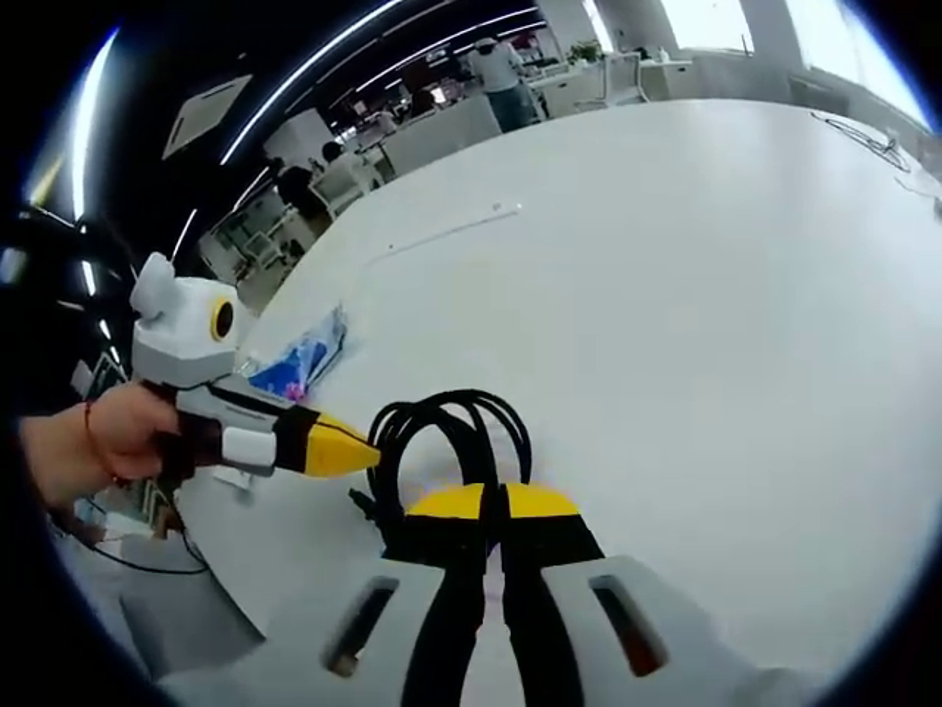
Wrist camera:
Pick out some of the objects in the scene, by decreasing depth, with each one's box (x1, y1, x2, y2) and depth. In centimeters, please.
1. white office chair: [243, 231, 281, 270], 357.9 cm
2. white office chair: [312, 158, 383, 219], 240.3 cm
3. blue plastic package: [247, 306, 347, 402], 32.4 cm
4. coiled black cable: [350, 389, 533, 538], 18.7 cm

